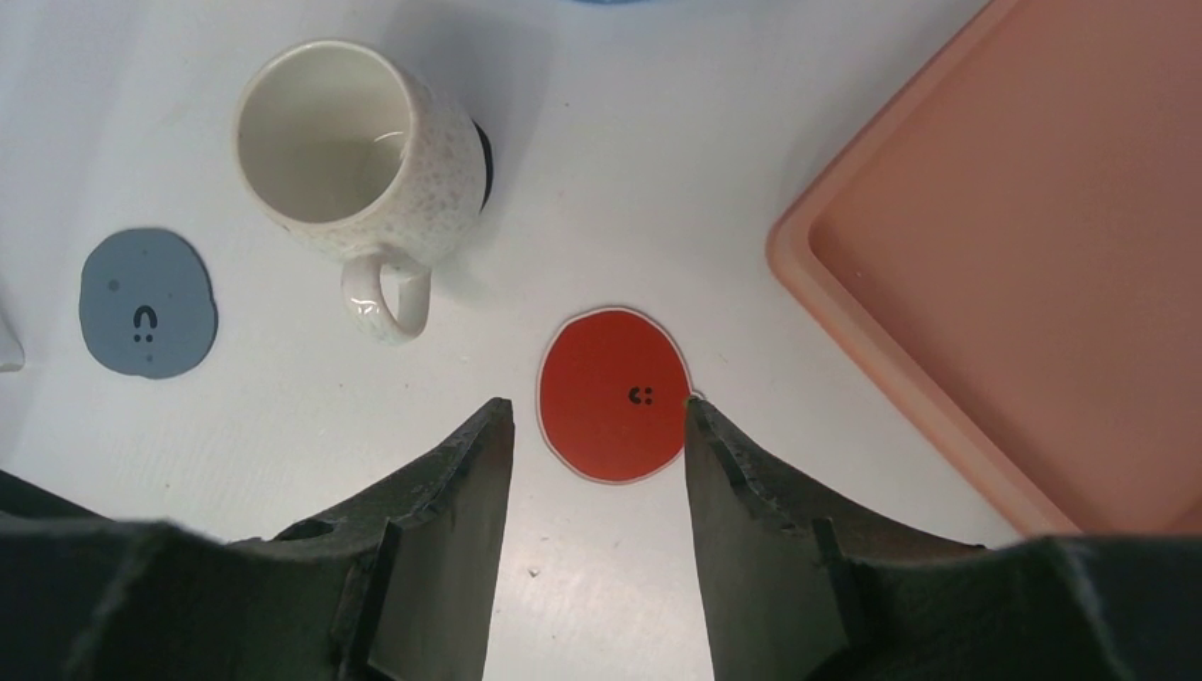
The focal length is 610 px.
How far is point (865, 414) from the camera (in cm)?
29.7
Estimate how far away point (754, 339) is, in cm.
30.4
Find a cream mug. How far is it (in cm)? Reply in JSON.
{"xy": [364, 155], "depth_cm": 31.7}
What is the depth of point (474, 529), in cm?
10.0
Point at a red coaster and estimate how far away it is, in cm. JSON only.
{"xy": [615, 376], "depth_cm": 31.1}
